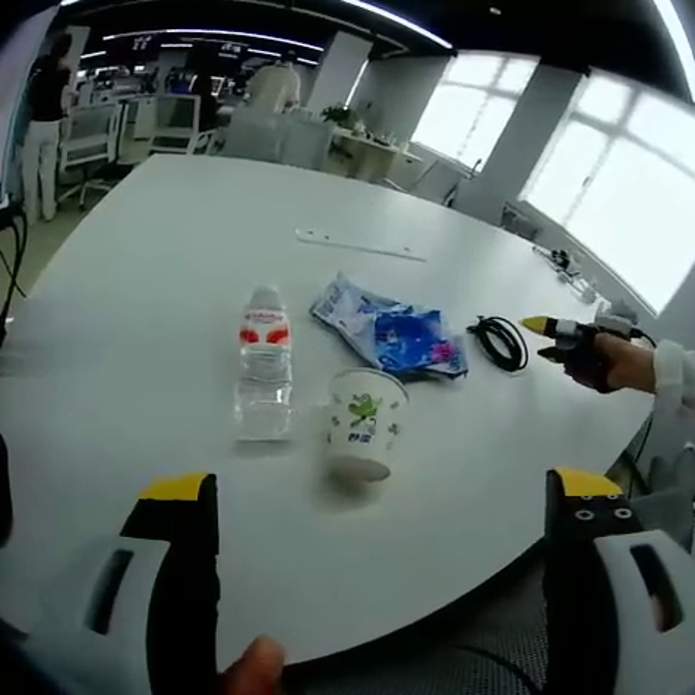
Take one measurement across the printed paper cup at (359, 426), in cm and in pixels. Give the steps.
Actual size ≈ 5.8 cm
Endpoints: (328, 423), (399, 430)
Apparent size = √((399 − 328)² + (430 − 423)²) = 71 px
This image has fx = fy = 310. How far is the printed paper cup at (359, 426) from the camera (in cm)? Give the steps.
Depth = focal length × actual size / apparent size = 310 × 5.8 / 71 = 25.3 cm
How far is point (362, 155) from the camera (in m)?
3.347
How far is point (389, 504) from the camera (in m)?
0.242
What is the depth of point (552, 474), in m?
0.100
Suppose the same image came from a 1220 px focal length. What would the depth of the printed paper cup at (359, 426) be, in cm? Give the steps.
Depth = focal length × actual size / apparent size = 1220 × 5.8 / 71 = 99.7 cm
